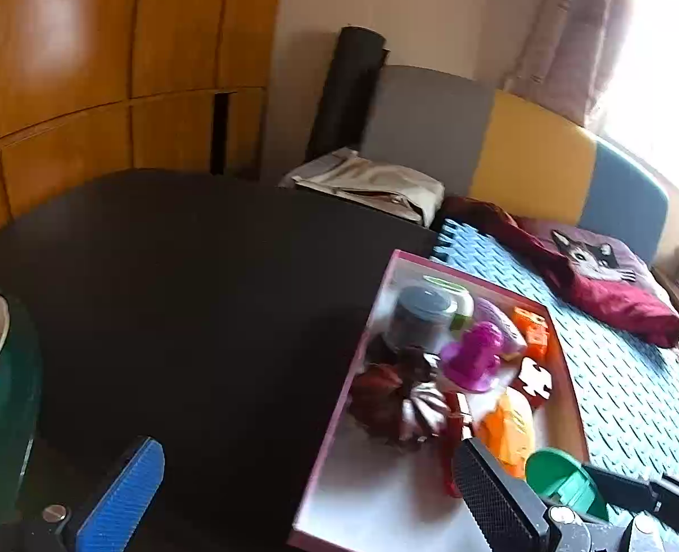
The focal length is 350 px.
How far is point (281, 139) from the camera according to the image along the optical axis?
1430mm

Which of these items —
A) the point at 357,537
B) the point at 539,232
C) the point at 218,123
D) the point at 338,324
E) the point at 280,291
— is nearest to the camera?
the point at 357,537

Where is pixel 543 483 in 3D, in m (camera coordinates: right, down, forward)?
(0.120, 0.109, 0.145)

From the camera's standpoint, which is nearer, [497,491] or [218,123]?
[497,491]

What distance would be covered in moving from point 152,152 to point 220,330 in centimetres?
81.1

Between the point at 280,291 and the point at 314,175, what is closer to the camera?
the point at 280,291

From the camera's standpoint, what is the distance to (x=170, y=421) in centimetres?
21.0

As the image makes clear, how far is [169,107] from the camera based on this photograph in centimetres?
84.5

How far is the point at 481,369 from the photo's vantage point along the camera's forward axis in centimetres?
25.4

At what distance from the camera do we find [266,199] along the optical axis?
1.864ft

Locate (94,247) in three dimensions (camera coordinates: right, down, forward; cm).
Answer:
(-32.9, -5.3, 38.7)

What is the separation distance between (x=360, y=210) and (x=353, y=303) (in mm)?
270

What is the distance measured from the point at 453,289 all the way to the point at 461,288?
0.046ft

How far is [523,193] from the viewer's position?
38.06 inches

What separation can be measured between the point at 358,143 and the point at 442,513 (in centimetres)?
111.6

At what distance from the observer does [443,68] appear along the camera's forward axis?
1.112 m

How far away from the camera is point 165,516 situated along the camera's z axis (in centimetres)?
15.2

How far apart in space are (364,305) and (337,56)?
1.118 m

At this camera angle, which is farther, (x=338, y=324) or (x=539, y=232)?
(x=539, y=232)

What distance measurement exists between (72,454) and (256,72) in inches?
55.38

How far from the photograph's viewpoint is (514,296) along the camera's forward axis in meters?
0.348

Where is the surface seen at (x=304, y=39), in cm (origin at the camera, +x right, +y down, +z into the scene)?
(-11.3, -100.4, 120.8)

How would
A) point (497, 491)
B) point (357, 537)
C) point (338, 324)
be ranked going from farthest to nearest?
point (338, 324) > point (357, 537) > point (497, 491)
